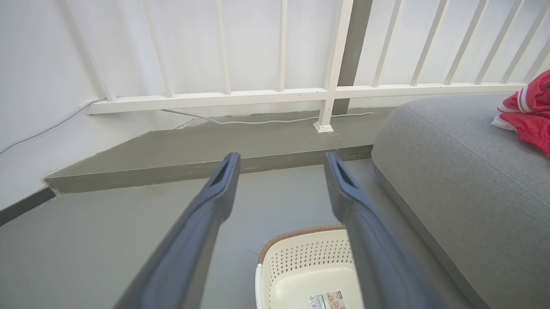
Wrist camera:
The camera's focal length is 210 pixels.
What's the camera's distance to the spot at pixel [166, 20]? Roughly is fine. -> The spot at pixel [166, 20] sits about 30 inches away.
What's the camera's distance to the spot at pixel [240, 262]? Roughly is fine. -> The spot at pixel [240, 262] sits about 21 inches away.
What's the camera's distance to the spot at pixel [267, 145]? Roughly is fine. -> The spot at pixel [267, 145] sits about 32 inches away.
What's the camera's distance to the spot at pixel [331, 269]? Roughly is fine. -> The spot at pixel [331, 269] sits about 21 inches away.
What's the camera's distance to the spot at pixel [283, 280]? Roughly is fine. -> The spot at pixel [283, 280] sits about 19 inches away.
